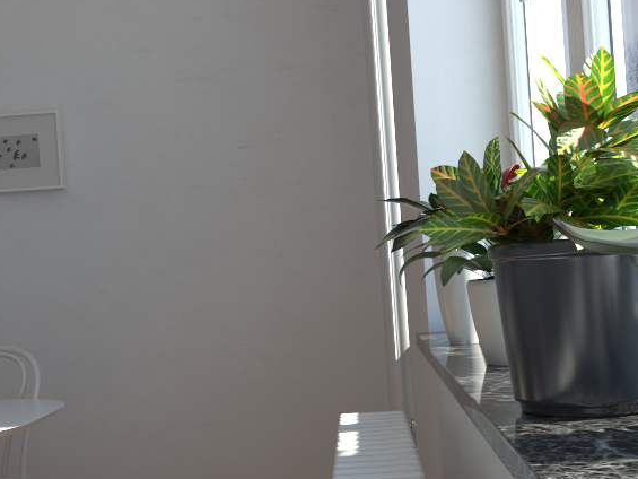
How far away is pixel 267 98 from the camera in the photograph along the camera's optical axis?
3.52m

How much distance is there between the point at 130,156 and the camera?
3.53 meters

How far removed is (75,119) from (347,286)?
1.13 m

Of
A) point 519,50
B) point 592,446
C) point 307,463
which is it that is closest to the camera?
point 592,446

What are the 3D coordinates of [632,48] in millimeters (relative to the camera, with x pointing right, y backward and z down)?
(452, -1460, -276)

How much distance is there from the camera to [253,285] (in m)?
3.51

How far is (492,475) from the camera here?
1.32m

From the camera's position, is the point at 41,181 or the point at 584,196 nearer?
the point at 584,196

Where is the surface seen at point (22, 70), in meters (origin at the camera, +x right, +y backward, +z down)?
(-1.06, -3.56, -0.60)

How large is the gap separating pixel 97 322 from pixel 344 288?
883mm

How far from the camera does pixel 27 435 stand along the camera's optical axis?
3.01m

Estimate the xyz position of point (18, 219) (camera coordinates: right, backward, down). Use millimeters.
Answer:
(-1068, -3543, -70)

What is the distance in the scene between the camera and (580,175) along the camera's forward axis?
111 cm

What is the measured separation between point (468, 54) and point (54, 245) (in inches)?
70.1

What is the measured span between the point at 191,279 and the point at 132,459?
0.67 m

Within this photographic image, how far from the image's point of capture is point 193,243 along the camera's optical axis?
352cm

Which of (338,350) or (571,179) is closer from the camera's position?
(571,179)

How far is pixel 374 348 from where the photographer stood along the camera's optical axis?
3.49 metres

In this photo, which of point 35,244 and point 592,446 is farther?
point 35,244

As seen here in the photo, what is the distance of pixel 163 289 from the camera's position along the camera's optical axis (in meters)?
3.52

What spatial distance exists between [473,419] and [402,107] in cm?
179

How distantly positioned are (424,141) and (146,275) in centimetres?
146

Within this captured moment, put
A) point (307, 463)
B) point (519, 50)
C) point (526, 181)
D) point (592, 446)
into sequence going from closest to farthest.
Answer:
point (592, 446) → point (526, 181) → point (519, 50) → point (307, 463)
